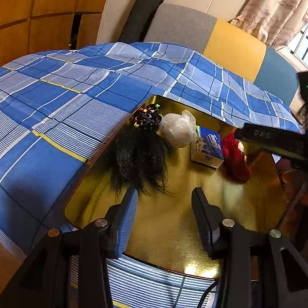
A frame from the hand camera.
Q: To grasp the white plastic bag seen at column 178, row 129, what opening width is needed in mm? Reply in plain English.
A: The real-world width of the white plastic bag seen at column 178, row 129 is close to 62 millimeters.
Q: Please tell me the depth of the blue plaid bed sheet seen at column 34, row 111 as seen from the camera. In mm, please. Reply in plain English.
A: The distance between the camera and the blue plaid bed sheet seen at column 34, row 111 comes out to 246 millimeters.
